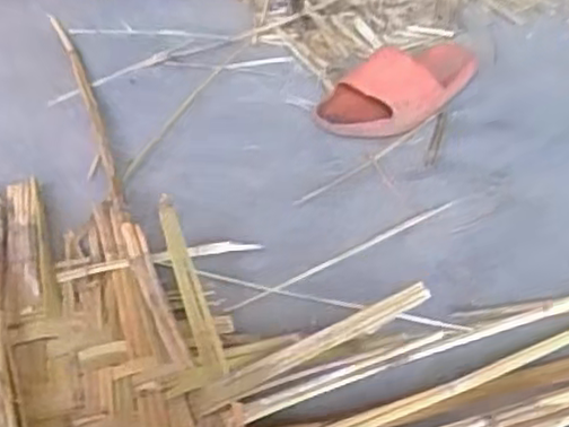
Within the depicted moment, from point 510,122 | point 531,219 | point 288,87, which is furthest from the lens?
point 288,87

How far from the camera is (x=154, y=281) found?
696 mm

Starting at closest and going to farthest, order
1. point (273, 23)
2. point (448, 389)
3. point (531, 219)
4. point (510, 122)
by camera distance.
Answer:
point (448, 389) → point (531, 219) → point (510, 122) → point (273, 23)

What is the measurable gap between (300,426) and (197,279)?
0.214 metres

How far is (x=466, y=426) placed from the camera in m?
0.533

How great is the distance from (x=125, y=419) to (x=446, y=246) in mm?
365

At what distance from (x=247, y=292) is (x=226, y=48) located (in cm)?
56.5

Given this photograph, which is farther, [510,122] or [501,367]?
[510,122]

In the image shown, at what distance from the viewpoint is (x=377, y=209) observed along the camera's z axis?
82.8 cm

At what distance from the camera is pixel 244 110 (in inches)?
42.21

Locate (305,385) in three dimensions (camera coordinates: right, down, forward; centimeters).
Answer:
(1.5, 12.7, 57.7)

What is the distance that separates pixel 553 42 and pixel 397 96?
1.026ft

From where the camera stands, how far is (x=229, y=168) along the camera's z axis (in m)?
0.925

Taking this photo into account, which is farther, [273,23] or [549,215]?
[273,23]

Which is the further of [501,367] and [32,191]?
[32,191]

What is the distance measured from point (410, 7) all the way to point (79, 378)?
3.037 ft

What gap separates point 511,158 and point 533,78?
0.199m

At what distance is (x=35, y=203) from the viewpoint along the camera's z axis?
0.833 m

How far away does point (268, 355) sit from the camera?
594 millimetres

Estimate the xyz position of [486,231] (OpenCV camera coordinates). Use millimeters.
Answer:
(209, 18, 812)

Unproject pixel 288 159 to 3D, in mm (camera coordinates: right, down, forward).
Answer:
(5, -65, 946)

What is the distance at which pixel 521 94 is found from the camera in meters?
1.006

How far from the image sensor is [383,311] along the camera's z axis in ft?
1.907
